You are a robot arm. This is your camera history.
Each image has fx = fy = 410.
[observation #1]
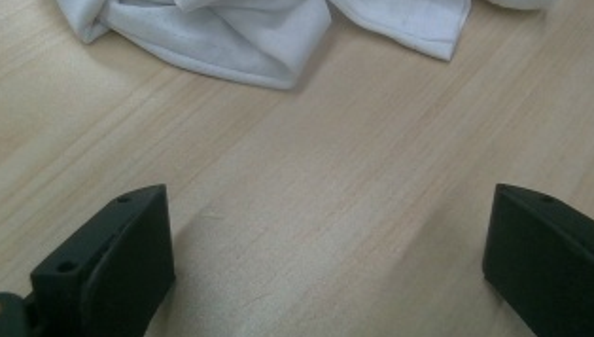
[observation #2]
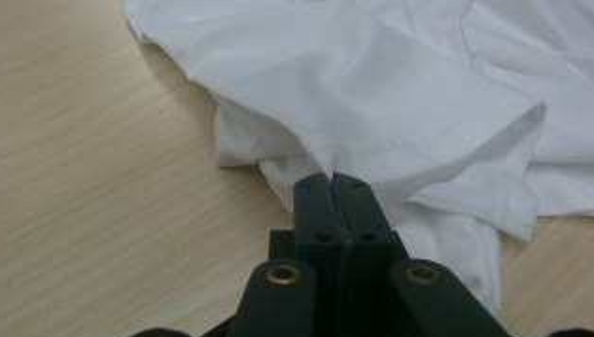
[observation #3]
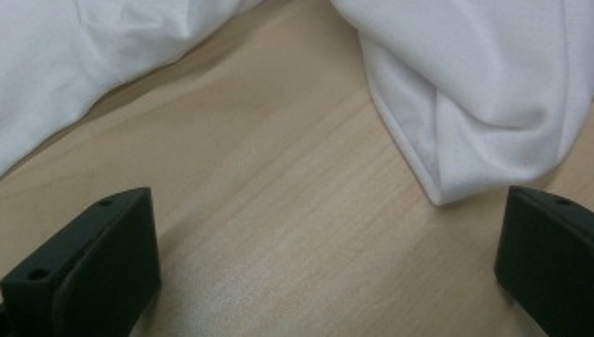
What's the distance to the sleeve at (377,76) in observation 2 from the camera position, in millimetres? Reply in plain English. The depth of the sleeve at (377,76) in observation 2 is 158 millimeters.
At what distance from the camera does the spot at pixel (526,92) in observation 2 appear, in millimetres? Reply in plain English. The depth of the spot at pixel (526,92) in observation 2 is 181 millimeters.
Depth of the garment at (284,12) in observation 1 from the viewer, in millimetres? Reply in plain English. The garment at (284,12) in observation 1 is at a depth of 147 millimeters.
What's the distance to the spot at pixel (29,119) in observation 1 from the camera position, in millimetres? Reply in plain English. As far as I can tell, the spot at pixel (29,119) in observation 1 is 127 millimeters from the camera.
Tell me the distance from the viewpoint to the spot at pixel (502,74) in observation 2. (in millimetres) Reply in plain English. Measured from the camera, the spot at pixel (502,74) in observation 2 is 187 millimeters away.
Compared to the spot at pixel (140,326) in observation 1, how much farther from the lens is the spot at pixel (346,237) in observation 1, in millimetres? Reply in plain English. Measured from the camera, the spot at pixel (346,237) in observation 1 sits behind the spot at pixel (140,326) in observation 1 by 35 millimeters.
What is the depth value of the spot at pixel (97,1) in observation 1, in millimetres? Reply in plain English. The camera is separated from the spot at pixel (97,1) in observation 1 by 138 millimeters.
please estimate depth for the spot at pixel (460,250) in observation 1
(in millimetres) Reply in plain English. The photo places the spot at pixel (460,250) in observation 1 at a depth of 107 millimeters.
